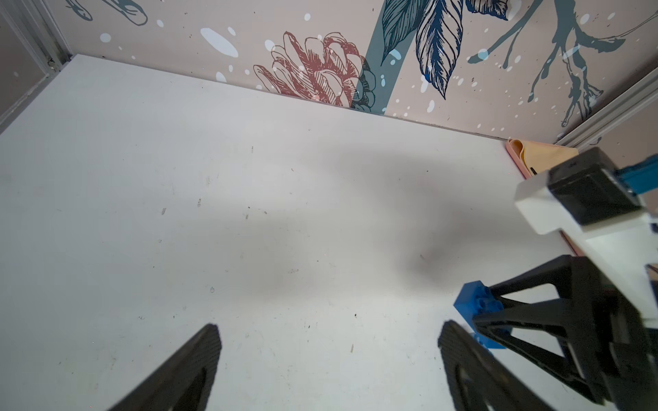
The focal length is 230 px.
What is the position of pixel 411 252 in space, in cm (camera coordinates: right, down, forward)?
(12.5, 7.2, 34.6)

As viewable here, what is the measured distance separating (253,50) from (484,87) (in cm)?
52.7

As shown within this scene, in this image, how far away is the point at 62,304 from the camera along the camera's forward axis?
0.216 metres

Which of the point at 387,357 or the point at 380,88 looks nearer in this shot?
the point at 387,357

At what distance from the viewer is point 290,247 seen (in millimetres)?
302

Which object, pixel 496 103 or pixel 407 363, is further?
pixel 496 103

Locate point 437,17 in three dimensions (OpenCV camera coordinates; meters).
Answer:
(0.207, -0.324, 0.433)

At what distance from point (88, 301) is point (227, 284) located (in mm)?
124

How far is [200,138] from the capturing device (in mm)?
357

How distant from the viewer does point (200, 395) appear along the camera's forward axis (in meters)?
0.082

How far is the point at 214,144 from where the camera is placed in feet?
1.176

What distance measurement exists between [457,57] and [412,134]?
174 millimetres

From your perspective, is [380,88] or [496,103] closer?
[380,88]

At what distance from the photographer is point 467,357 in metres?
0.076

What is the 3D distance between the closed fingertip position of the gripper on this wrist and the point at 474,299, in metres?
0.162

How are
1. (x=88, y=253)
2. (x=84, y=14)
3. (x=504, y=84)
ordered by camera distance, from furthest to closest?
(x=504, y=84) > (x=84, y=14) > (x=88, y=253)

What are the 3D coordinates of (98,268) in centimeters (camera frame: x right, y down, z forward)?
(-23.6, 6.5, 23.8)

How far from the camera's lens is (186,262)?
0.262 meters

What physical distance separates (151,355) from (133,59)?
1.561 ft

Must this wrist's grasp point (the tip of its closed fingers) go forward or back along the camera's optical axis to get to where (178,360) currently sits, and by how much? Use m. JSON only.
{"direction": "back", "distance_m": 0.022}

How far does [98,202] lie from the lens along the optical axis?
271 mm

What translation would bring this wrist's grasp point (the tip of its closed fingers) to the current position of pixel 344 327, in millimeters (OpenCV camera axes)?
(20, 88, 174)

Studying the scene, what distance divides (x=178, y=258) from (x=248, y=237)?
0.078 m

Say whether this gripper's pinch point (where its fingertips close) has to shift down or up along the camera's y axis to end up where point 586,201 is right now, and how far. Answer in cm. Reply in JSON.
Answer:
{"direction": "up", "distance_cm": 5.0}

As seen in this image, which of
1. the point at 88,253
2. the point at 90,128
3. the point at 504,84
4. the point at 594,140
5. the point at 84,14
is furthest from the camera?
the point at 594,140

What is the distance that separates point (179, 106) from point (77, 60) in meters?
0.177

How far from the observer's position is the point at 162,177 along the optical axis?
308 mm
